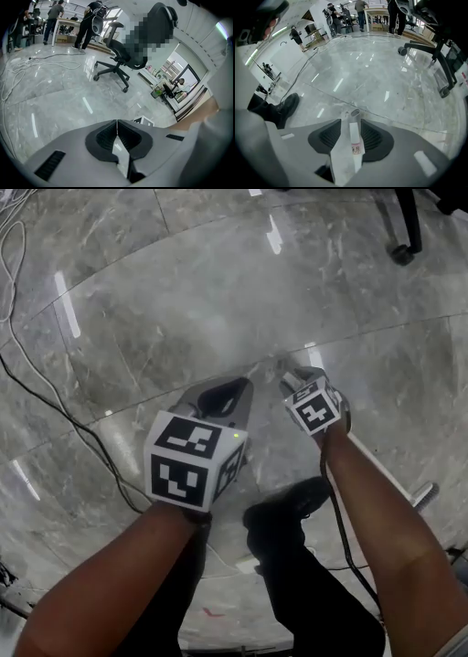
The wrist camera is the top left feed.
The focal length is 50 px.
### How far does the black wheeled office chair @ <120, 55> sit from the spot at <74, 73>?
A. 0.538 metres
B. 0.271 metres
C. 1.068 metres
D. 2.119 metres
A. 0.538 metres

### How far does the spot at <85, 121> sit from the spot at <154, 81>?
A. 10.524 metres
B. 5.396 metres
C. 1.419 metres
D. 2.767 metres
D. 2.767 metres

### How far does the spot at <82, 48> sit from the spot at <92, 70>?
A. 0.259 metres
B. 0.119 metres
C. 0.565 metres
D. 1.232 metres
D. 1.232 metres

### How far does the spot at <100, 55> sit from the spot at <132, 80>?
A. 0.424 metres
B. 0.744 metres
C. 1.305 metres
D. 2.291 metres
C. 1.305 metres

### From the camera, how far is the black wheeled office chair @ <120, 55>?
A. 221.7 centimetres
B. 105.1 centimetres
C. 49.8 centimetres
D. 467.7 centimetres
C. 49.8 centimetres

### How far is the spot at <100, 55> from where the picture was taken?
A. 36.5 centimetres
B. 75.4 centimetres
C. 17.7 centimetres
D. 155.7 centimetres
D. 155.7 centimetres

